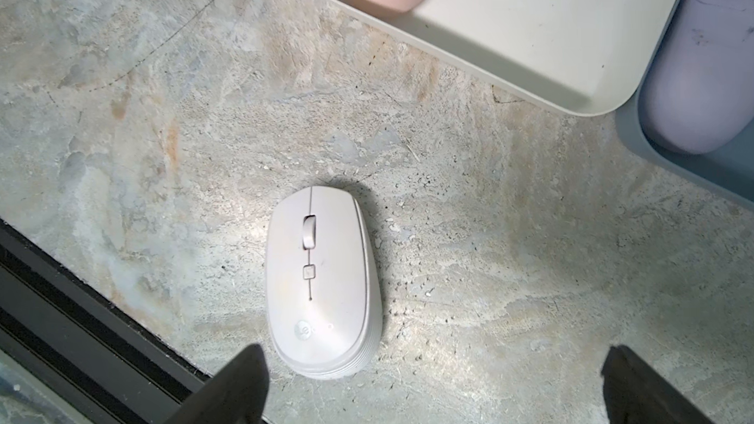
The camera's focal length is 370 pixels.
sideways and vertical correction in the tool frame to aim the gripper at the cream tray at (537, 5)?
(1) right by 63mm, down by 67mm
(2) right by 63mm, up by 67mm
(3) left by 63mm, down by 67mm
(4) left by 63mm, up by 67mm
2
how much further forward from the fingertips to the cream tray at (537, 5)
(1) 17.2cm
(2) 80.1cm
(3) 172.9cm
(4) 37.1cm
1
